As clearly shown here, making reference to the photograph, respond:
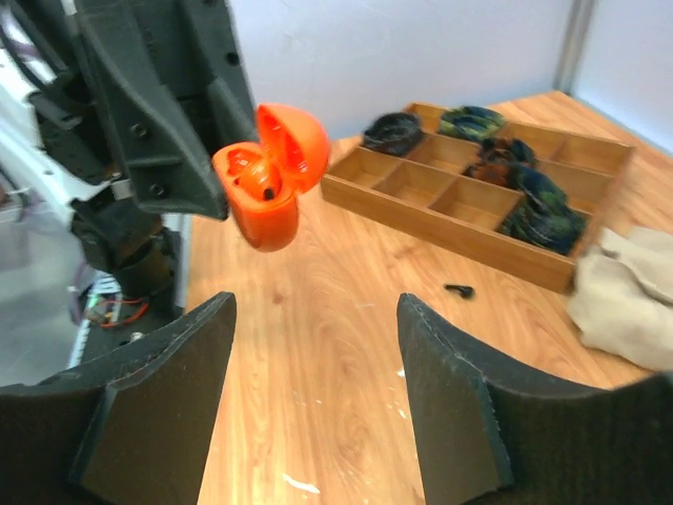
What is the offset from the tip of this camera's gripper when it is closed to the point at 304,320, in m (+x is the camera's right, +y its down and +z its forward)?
(-0.026, 0.060, 0.316)

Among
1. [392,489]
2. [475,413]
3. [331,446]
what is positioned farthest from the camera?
[331,446]

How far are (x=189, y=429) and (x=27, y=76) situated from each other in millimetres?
330

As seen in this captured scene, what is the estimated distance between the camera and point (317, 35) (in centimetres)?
66.4

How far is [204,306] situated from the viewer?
0.126 meters

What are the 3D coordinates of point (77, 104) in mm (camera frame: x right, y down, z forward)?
(-184, -104, 291)

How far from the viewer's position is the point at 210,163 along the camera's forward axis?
166 mm

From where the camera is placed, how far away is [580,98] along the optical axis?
2.556 ft

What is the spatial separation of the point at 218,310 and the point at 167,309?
404 mm

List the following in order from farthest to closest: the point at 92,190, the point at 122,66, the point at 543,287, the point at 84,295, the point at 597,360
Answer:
the point at 84,295 > the point at 543,287 > the point at 92,190 > the point at 597,360 > the point at 122,66

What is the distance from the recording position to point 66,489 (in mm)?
61

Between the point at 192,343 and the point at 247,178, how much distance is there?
6.1cm

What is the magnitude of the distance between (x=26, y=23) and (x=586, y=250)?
51.9 cm

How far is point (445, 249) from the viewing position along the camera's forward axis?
51.5 centimetres

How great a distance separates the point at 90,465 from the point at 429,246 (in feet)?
1.605

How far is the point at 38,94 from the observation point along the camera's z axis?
0.982ft

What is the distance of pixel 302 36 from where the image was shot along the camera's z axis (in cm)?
66.1

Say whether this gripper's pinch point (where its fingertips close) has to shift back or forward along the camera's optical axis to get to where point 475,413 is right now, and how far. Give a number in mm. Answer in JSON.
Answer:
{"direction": "back", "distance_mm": 78}

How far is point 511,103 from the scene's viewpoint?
76.9 centimetres

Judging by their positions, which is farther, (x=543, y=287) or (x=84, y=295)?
(x=84, y=295)

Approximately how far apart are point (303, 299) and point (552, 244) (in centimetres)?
28.2

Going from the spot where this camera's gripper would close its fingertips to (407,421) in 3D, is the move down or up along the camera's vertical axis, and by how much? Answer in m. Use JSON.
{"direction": "down", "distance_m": 0.135}

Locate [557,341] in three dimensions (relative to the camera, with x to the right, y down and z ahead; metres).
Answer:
(0.223, 0.091, 0.403)

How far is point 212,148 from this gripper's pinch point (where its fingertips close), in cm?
12.1

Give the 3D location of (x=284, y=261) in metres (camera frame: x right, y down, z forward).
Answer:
(-0.064, 0.015, 0.540)

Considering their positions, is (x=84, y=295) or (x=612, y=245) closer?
(x=612, y=245)

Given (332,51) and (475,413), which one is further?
(332,51)
